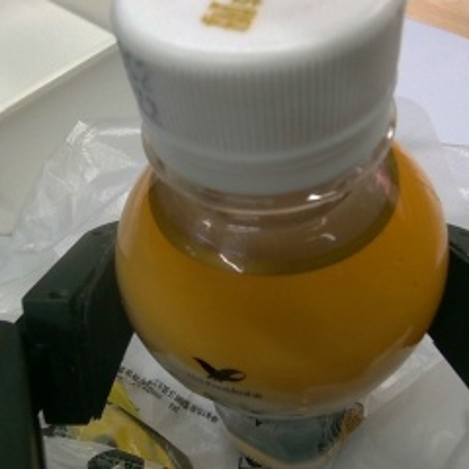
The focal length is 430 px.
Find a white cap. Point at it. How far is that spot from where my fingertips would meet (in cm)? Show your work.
Where the fingertips would meet: at (286, 258), depth ≈ 11.2 cm
White cap: at (264, 75), depth ≈ 4.4 cm
Ahead = object depth − fingertip depth = 4.4 − 11.2 = -6.8 cm
Right of the fingertips ≈ -0.8 cm
Down from the fingertips ≈ -2.3 cm
Distance = √(ahead² + right² + down²) = √((-6.8)² + (-0.8)² + (-2.3)²) = 7.2 cm
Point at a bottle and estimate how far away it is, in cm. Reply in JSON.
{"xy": [280, 243], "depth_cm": 6.3}
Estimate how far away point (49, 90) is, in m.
0.186
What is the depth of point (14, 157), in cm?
19.2
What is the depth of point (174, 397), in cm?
18.0
